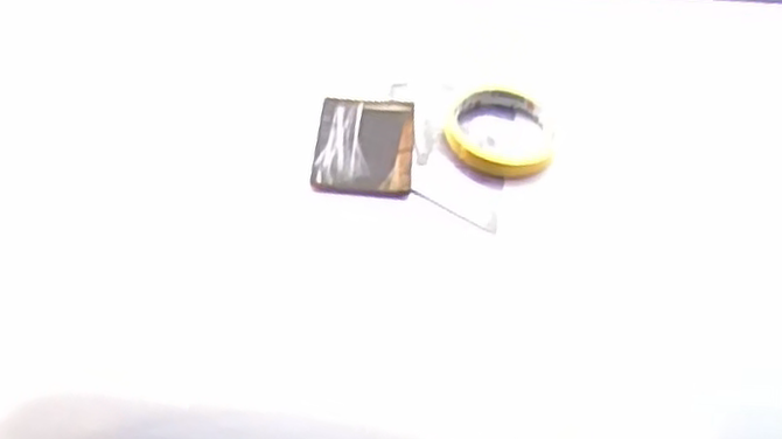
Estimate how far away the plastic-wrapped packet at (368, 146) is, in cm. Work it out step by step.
Opposite edges: (314, 146), (414, 146)
Physical span ≈ 7.7 cm
Span in the image = 414 - 314 = 100 px
Focal length ≈ 810 px
Distance from the camera = focal length * physical span / span in the image = 810 * 7.7 / 100 = 62.4 cm
